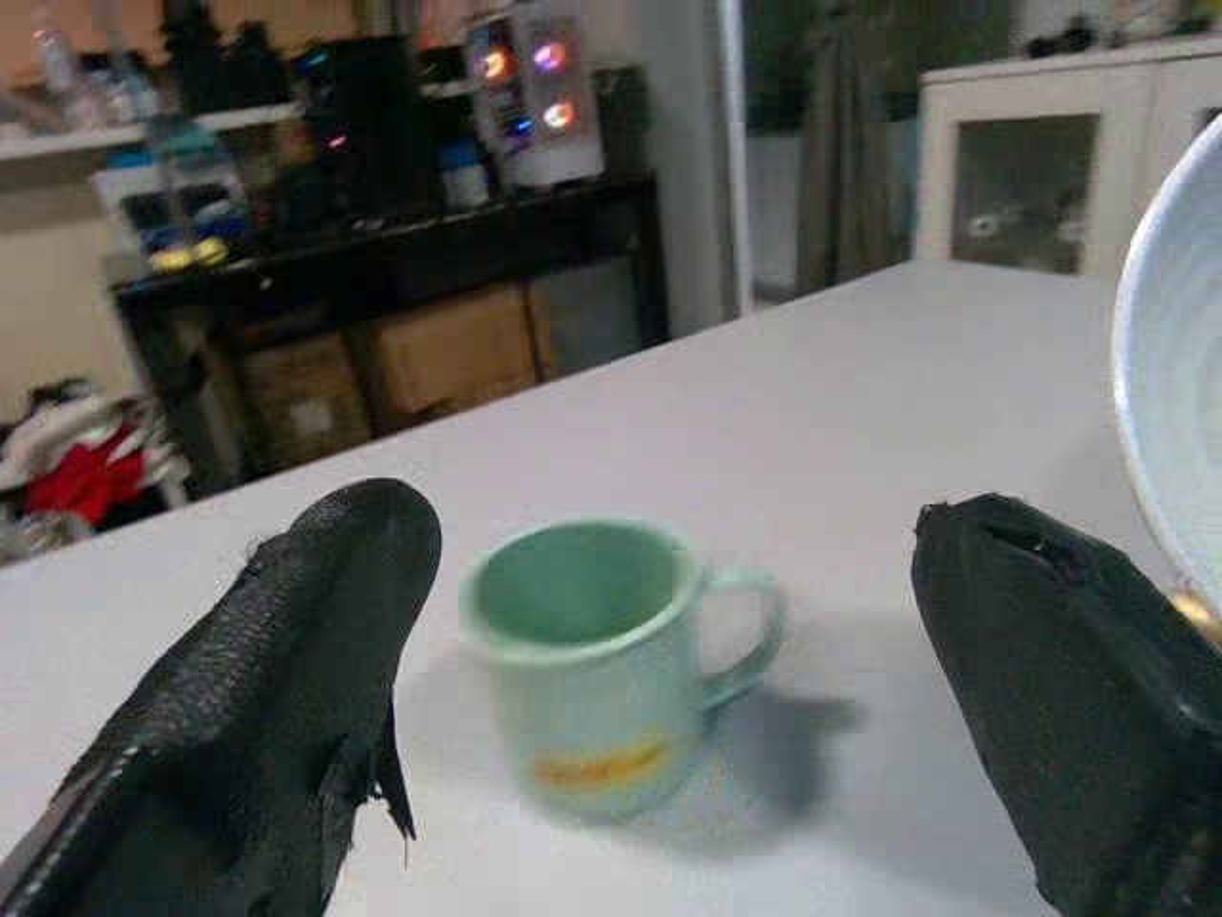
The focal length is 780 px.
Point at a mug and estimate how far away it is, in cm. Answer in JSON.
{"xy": [583, 606], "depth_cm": 31.8}
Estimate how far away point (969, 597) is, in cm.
8.6
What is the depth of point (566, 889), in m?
0.253
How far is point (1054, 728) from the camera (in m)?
0.072
